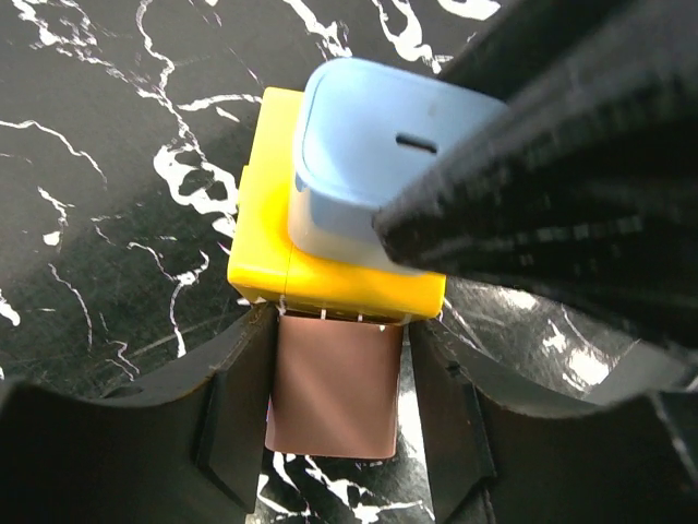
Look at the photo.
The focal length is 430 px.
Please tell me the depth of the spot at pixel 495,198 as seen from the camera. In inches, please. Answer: 2.0 inches
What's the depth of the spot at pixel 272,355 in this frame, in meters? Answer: 0.134 meters
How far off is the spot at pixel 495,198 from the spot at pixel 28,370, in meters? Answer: 0.186 meters
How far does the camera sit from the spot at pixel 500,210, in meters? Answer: 0.052 meters
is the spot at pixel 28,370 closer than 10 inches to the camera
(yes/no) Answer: yes
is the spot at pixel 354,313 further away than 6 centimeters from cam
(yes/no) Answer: yes
